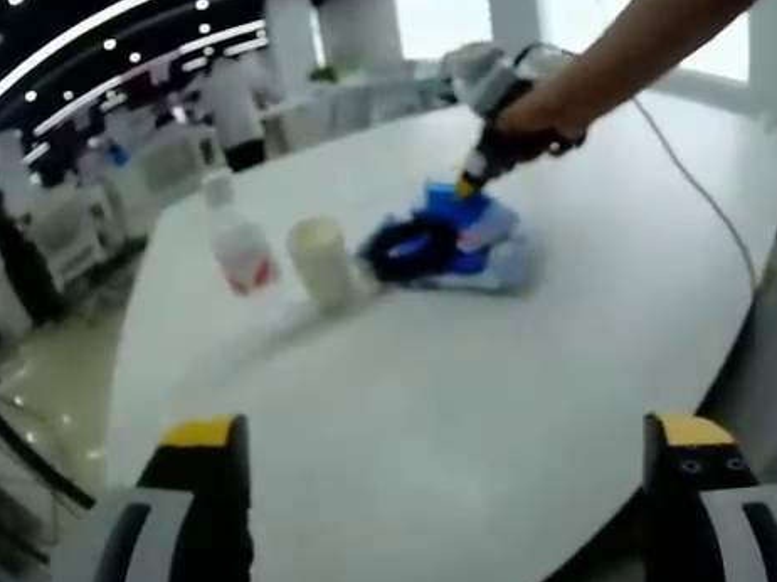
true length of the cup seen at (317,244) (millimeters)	107
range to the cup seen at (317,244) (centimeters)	33
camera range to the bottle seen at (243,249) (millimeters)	290
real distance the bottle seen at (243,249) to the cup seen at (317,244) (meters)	0.07
